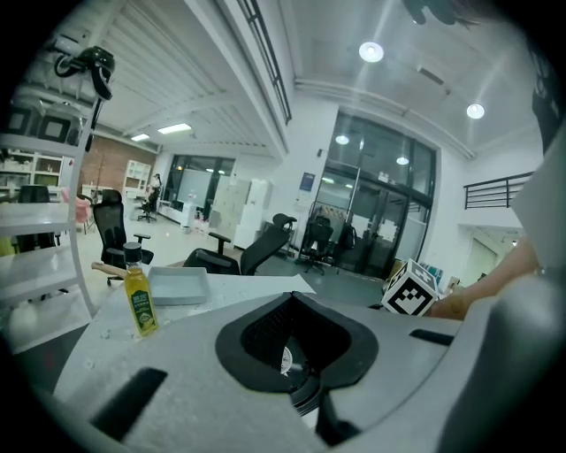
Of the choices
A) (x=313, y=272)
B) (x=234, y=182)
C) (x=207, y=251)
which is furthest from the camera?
(x=234, y=182)

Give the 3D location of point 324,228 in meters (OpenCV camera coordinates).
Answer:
(0.683, 0.033, 2.534)

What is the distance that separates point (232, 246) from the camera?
3.067m

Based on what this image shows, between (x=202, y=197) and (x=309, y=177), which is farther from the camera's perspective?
(x=202, y=197)

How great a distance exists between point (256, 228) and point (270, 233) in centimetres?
170.7

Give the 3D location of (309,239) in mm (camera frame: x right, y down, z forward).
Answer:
(425, 258, 2766)

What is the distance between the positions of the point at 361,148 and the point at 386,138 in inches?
39.39

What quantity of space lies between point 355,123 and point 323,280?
433.8 centimetres

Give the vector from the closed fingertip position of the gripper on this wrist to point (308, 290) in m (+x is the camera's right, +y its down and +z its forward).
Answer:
(0.077, 0.227, 0.443)

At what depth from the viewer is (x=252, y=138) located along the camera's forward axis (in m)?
2.924

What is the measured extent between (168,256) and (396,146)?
623.2 centimetres

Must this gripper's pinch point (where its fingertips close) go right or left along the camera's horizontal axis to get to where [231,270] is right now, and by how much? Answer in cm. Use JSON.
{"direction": "left", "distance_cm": 54.5}

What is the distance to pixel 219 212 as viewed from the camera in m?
3.123

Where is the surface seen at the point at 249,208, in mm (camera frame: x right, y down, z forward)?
(-887, -427, 2975)

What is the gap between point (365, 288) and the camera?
2.470 m

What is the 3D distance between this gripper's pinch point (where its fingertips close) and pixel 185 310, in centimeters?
36.9

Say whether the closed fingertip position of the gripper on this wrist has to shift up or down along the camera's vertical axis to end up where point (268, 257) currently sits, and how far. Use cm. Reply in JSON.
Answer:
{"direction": "down", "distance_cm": 18.2}

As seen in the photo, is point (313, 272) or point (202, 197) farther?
point (202, 197)

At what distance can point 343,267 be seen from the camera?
10.895ft

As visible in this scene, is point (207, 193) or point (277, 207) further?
point (207, 193)

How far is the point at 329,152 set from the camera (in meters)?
3.243

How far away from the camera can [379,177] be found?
3099 mm

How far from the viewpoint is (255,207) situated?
2.965m

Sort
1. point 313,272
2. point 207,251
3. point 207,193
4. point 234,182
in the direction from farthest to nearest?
point 207,193 → point 234,182 → point 313,272 → point 207,251

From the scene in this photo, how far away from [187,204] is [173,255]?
2.100m

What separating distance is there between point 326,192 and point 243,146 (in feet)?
8.676

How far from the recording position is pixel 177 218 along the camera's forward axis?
147.51 inches
